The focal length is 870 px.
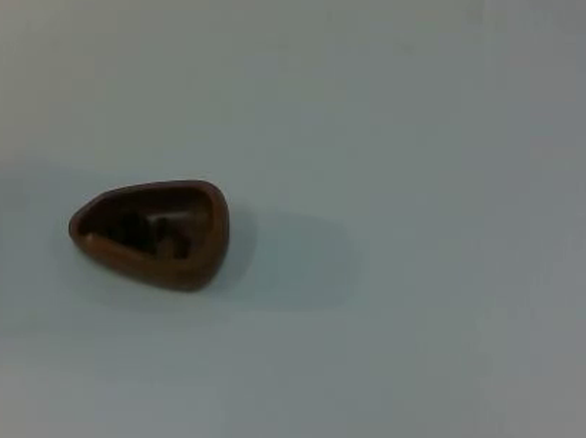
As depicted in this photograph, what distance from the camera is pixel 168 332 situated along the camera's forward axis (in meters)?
0.475

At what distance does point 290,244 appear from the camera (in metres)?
0.526

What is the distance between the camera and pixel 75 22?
0.691 meters

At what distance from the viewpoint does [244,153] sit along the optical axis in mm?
584

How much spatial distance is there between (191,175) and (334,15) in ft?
0.700

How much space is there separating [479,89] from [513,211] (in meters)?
0.124

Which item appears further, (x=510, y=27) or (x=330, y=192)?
(x=510, y=27)

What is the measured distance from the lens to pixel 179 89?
632mm

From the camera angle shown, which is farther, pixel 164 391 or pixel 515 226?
pixel 515 226

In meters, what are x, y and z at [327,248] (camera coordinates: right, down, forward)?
(0.021, 0.018, 0.524)

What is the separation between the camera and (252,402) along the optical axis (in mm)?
444

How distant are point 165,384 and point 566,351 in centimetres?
21.4

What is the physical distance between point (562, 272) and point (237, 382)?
20.1 cm

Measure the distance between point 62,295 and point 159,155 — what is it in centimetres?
13.2

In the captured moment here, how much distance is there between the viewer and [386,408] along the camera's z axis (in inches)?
17.48

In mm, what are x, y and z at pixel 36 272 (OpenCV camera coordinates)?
(-150, 31, 503)

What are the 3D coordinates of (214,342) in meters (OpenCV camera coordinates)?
(-0.043, 0.068, 0.471)

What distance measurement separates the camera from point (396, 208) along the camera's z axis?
1.807 feet

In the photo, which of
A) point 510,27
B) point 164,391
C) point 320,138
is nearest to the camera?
point 164,391

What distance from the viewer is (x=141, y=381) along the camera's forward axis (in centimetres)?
45.1

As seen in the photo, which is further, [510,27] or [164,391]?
[510,27]

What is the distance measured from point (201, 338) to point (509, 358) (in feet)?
0.540

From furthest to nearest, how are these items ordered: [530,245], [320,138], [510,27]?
[510,27] → [320,138] → [530,245]
